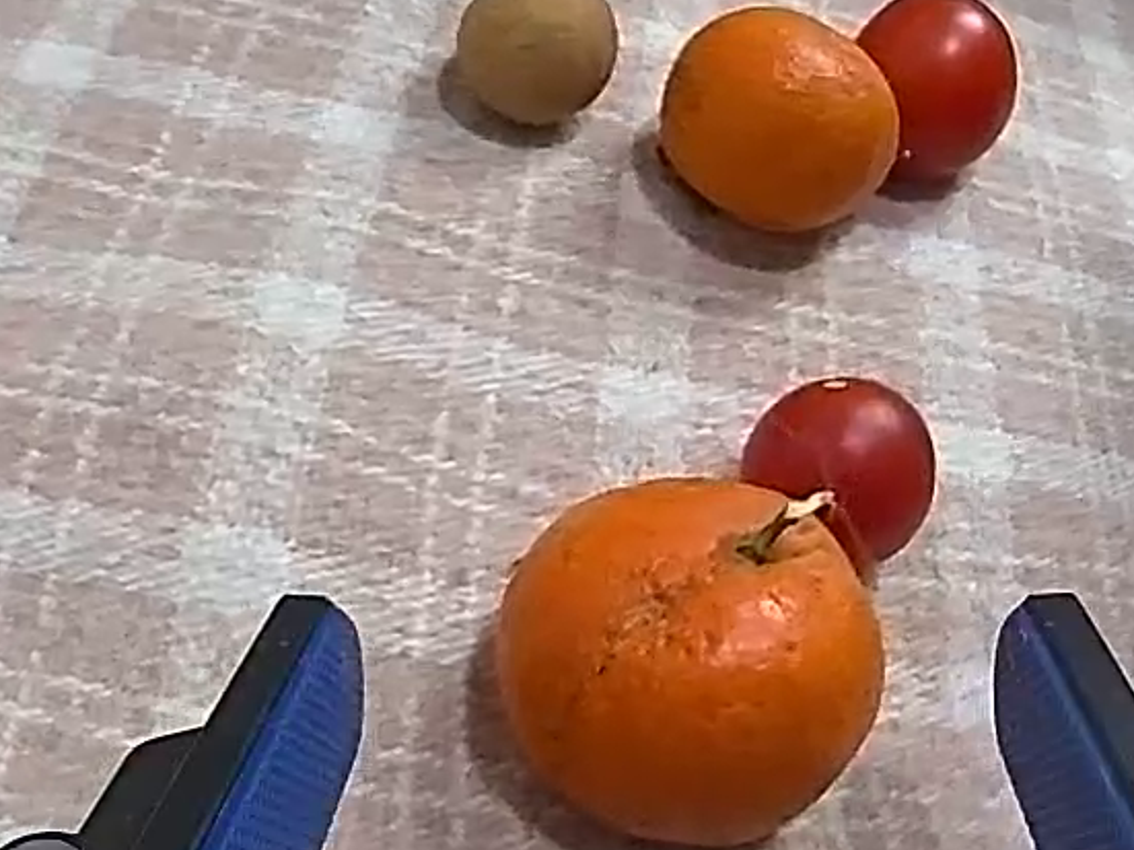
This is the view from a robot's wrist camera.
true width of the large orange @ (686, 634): 3.9 cm
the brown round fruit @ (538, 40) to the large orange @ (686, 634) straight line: 10.0 cm
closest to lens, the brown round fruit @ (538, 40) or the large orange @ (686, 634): the large orange
